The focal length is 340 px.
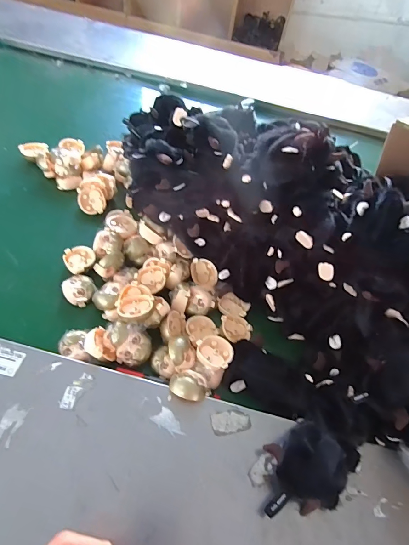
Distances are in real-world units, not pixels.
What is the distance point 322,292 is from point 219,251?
0.545 ft

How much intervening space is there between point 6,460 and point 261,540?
0.28m

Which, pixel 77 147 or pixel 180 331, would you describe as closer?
pixel 180 331

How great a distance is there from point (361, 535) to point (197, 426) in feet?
0.69

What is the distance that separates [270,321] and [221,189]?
0.22m

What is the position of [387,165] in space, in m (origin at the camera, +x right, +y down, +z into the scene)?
(0.349, -0.204, 0.641)

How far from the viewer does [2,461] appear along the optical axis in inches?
14.18

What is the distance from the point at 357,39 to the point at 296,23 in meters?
0.41

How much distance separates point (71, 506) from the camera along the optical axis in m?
0.34

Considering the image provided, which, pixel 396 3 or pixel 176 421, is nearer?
pixel 176 421

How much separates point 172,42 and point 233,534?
1.34 meters

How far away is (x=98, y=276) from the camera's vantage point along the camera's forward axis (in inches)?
20.95

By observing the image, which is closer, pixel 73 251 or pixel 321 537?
pixel 321 537

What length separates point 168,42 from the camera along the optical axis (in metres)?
1.13

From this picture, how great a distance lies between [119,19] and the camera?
7.043ft

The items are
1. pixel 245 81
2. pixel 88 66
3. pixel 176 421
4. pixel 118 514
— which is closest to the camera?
pixel 118 514

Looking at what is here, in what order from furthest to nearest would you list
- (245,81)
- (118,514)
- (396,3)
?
(396,3), (245,81), (118,514)

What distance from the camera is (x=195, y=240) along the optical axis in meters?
0.54

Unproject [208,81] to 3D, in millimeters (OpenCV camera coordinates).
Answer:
(14, -593, 1042)

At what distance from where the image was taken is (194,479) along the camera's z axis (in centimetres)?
37.4

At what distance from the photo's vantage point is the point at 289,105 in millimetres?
1098

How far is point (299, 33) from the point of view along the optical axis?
2163 mm

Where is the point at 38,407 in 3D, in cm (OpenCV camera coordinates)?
(-19.5, 15.8, 39.4)
